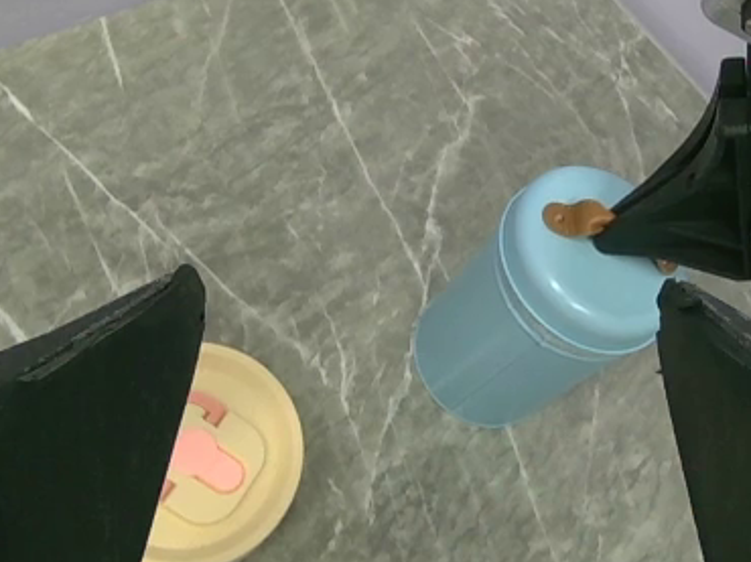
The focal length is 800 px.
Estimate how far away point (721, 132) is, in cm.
33.3
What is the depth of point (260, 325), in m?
0.52
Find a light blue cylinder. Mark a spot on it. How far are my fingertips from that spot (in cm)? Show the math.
Where the fingertips would meet: pixel (428, 294), depth ~ 14.9 cm
Light blue cylinder: pixel (540, 311), depth ~ 41.3 cm
Forward = object depth - fingertip depth = 41.3 - 14.9 = 26.4 cm
Right of the fingertips ~ 4.8 cm
Down from the fingertips ~ 4.0 cm
Total distance = sqrt(forward**2 + right**2 + down**2) = sqrt(26.4**2 + 4.8**2 + 4.0**2) = 27.1 cm
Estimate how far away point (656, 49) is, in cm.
82.7
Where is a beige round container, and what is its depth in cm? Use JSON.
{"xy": [240, 449], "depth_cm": 41.0}
